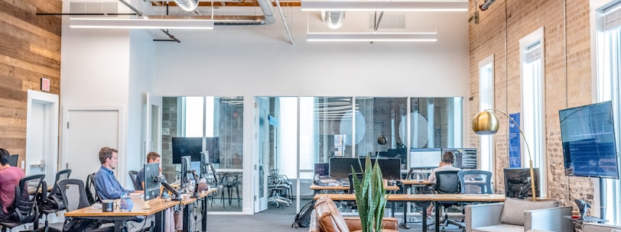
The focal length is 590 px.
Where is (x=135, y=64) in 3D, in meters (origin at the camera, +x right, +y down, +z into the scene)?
(-2.97, -0.88, 9.98)

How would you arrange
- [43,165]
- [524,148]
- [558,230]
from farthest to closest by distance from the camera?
[43,165], [524,148], [558,230]

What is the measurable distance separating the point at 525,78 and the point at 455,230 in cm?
246

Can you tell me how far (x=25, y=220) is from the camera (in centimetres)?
693

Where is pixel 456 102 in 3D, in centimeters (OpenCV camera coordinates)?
(271, -25, 1088)

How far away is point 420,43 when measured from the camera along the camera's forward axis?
1077 cm

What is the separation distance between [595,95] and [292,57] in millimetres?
5986

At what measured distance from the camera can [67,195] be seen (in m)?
6.29

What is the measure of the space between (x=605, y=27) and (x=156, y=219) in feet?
16.6

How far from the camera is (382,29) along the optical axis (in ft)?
34.5

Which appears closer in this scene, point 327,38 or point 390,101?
point 327,38

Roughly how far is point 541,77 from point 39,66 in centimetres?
732

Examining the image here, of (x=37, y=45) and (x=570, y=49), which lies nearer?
(x=570, y=49)

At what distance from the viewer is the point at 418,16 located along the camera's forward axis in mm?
10781

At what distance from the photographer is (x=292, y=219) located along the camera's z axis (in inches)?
391

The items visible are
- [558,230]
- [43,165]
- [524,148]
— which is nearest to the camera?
[558,230]

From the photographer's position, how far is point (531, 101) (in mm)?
7988

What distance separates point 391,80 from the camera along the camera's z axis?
35.5 ft

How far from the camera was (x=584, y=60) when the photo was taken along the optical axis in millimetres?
6121

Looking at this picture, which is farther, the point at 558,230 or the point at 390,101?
the point at 390,101

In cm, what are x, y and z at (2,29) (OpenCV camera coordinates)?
(-427, -121, 816)

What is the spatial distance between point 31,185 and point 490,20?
7296 mm

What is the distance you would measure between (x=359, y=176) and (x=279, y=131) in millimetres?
3799
